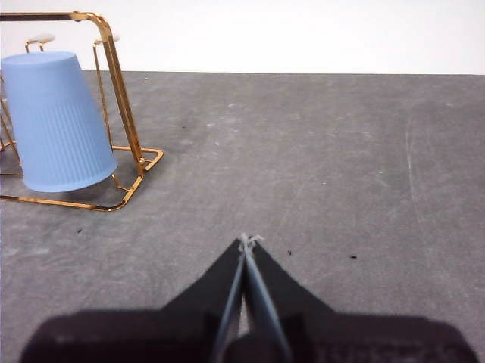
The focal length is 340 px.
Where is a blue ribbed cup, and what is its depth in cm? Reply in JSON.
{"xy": [63, 144], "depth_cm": 29.0}
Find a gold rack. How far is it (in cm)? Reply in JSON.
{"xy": [144, 164], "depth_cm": 41.5}
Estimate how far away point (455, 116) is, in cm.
51.5
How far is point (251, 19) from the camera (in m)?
0.683
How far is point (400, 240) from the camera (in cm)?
30.1
